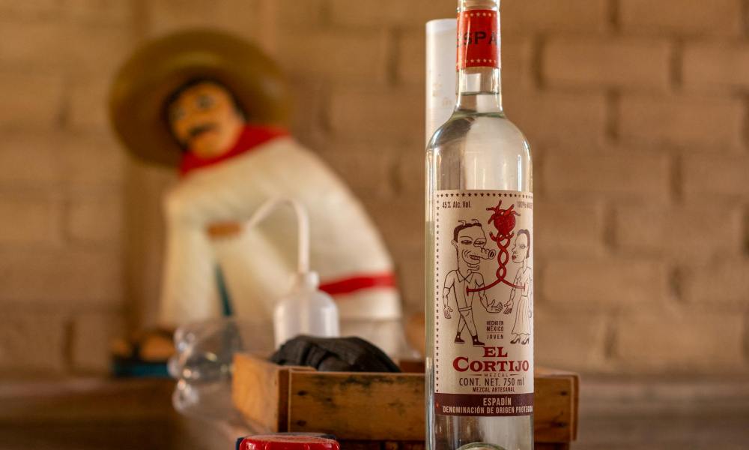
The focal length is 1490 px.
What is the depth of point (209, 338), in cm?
145.4
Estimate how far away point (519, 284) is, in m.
0.989
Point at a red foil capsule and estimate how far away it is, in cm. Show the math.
Location: (478, 39)
Endpoints: (477, 67), (479, 10)
Span in pixels = √((479 − 477)² + (67 − 10)²) = 57 px
True span ≈ 3.9 cm
Distance from the camera = focal length × true span ÷ span in pixels = 1490 × 3.9 ÷ 57 = 101.9 cm
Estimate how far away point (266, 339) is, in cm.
145.5
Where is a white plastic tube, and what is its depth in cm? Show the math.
Location: (440, 72)
Endpoints: (428, 142), (443, 19)
Span in pixels = √((443 − 428)² + (142 − 19)²) = 124 px
True span ≈ 9.5 cm
Distance from the camera = focal length × true span ÷ span in pixels = 1490 × 9.5 ÷ 124 = 114.2 cm
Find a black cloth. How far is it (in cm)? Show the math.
Location: (333, 354)
Endpoints: (276, 351), (396, 364)
Span in pixels = √((396 − 276)² + (364 − 351)²) = 121 px
True span ≈ 9.3 cm
Distance from the camera = focal length × true span ÷ span in pixels = 1490 × 9.3 ÷ 121 = 114.5 cm
